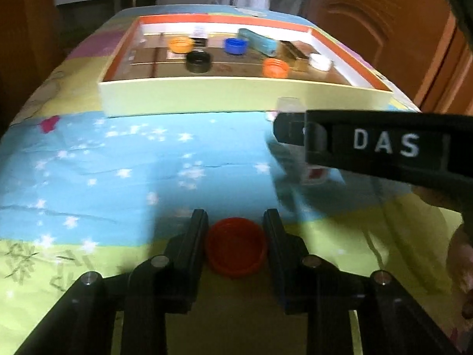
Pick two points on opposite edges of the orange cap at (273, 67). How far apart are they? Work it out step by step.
True size ≈ 3.0 cm
Opposite edges: (262, 66), (289, 70)
Apparent size = √((289 − 262)² + (70 − 66)²) = 27 px
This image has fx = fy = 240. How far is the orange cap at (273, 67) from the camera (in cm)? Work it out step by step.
Distance from the camera = focal length × true size / apparent size = 240 × 3.0 / 27 = 26.7 cm
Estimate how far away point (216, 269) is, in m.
0.105
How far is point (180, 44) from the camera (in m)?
0.260
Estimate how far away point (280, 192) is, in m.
0.150
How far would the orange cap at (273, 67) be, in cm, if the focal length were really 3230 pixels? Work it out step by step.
Distance from the camera = focal length × true size / apparent size = 3230 × 3.0 / 27 = 358.9 cm
